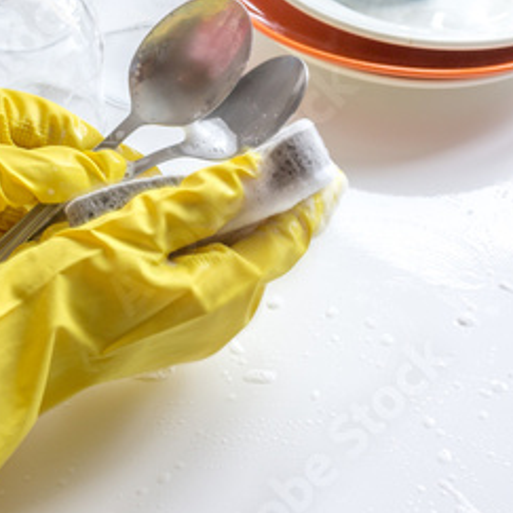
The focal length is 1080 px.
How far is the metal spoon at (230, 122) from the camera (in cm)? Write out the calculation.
Opposite edges: (131, 177), (288, 54)
Physical size across the view ≈ 12.5 cm
Size in the image = sqrt((288 - 131)^2 + (177 - 54)^2) = 199 px
Depth = focal length * physical size / size in the image = 1080 * 12.5 / 199 = 67.8 cm
